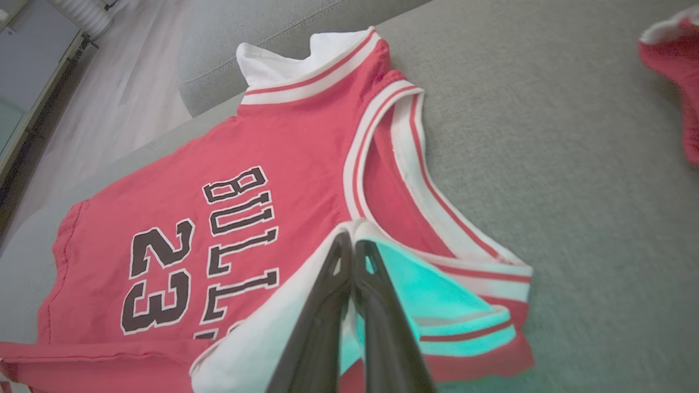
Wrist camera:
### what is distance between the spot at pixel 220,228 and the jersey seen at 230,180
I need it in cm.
4.6 centimeters

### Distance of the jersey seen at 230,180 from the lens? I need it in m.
0.231 meters

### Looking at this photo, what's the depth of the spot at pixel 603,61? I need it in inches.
6.3 inches

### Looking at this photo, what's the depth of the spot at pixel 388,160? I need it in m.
0.177 meters

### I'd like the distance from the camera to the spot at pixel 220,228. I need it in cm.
21.0 centimeters

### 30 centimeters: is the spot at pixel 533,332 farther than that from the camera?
no

